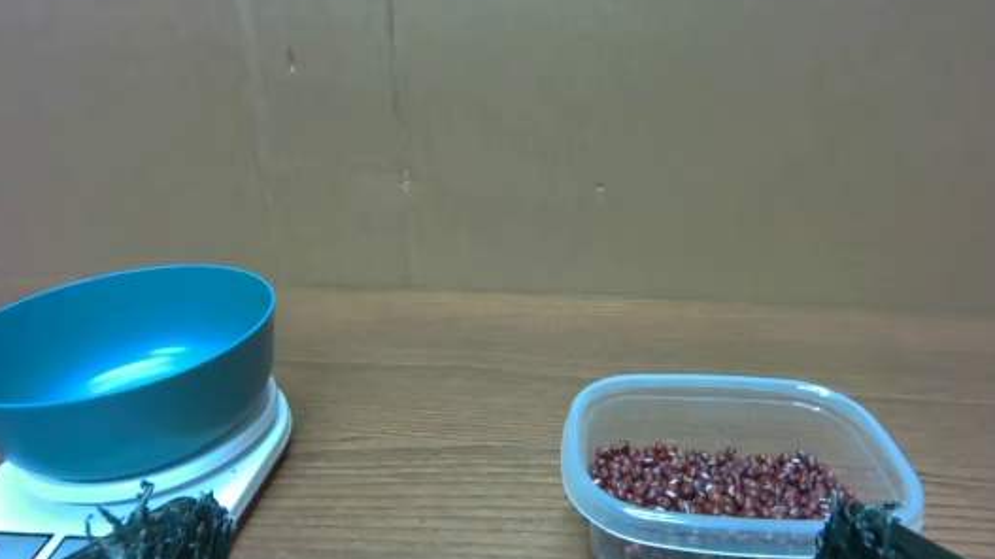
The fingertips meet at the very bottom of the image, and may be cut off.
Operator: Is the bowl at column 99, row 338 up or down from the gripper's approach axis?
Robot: down
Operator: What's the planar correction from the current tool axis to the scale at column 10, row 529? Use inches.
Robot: 10.5 left, 6.4 down
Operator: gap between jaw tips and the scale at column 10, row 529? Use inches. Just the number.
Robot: 13.8
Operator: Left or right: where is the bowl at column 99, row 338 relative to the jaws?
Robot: left
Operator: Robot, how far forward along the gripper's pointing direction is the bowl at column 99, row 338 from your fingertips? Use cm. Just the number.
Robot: 28.2
